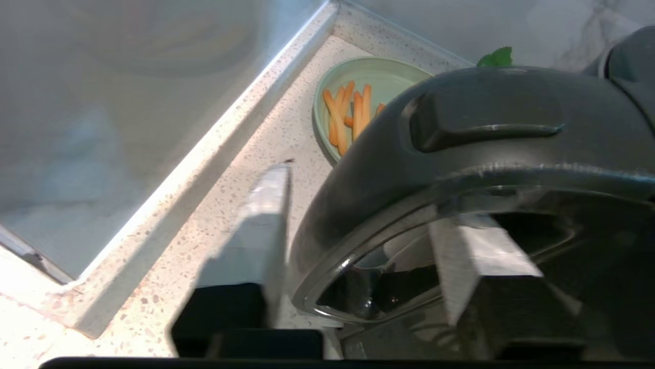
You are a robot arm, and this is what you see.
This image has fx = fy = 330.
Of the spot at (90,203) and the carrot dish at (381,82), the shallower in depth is the spot at (90,203).
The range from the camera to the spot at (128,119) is 159 mm.
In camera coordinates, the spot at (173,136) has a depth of 206 mm.
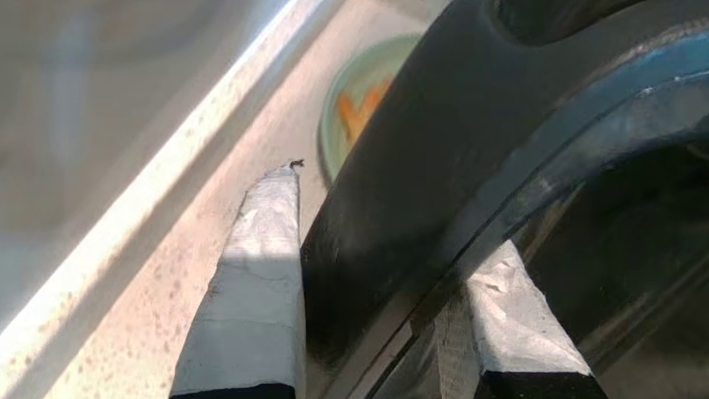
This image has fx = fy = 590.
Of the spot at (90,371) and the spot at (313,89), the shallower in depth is the spot at (90,371).
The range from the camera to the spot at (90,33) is 162 mm.
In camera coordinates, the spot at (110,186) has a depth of 230 mm.
